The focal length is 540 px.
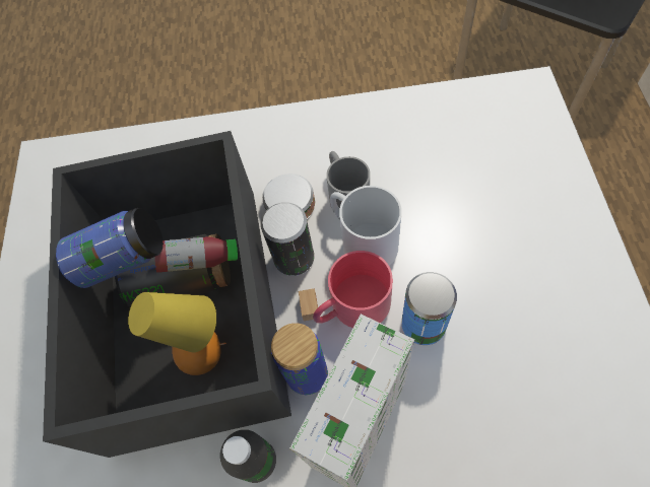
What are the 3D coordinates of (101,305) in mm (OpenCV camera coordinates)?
(-333, 93, 812)

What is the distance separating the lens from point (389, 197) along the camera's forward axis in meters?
0.796

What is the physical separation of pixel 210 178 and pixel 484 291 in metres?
0.458

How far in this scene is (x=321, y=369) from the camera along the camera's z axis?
710 mm

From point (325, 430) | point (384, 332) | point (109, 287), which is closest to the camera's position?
point (325, 430)

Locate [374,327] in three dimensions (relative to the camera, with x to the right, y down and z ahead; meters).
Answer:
(0.054, 0.091, 0.592)

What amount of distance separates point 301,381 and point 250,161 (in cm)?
43.5

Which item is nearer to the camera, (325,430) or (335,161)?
(325,430)

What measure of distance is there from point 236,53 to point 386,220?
4.770 feet

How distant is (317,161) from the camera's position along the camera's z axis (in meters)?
0.958

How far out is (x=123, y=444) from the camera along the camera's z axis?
70.5 cm

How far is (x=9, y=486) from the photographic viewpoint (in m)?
0.750

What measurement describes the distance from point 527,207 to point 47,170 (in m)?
0.848

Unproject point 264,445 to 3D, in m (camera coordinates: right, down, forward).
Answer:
(-0.074, 0.248, 0.667)

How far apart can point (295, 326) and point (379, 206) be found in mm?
262

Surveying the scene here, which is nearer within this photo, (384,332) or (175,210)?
(384,332)

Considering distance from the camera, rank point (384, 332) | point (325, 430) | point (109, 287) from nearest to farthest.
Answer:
point (325, 430) → point (384, 332) → point (109, 287)

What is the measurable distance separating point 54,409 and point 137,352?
0.663 feet

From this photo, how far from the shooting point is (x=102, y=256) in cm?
68.2

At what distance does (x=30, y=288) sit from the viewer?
888 millimetres

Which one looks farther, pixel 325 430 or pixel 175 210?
pixel 175 210

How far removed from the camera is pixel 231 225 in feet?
2.983

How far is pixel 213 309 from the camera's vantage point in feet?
2.362
